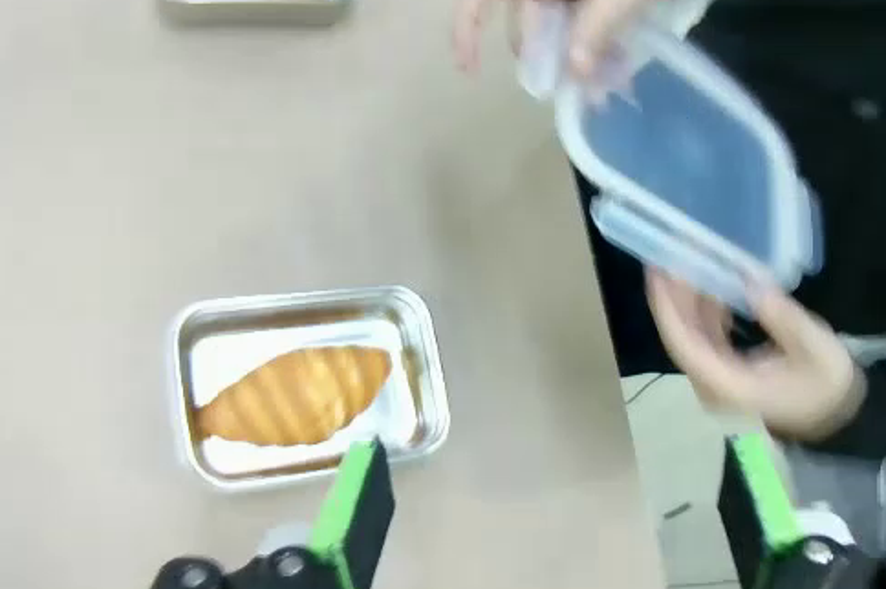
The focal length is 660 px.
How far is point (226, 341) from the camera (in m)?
0.463
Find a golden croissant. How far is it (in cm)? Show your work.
Location: (293, 401)
Opposite edges: (292, 352), (297, 444)
Size in pixels = sqrt((297 - 292)**2 + (444 - 352)**2) = 92 px
Physical size ~ 6.5 cm
Distance = focal length * physical size / size in pixels = 660 * 6.5 / 92 = 46.6 cm
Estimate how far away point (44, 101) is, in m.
0.448
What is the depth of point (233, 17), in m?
0.528
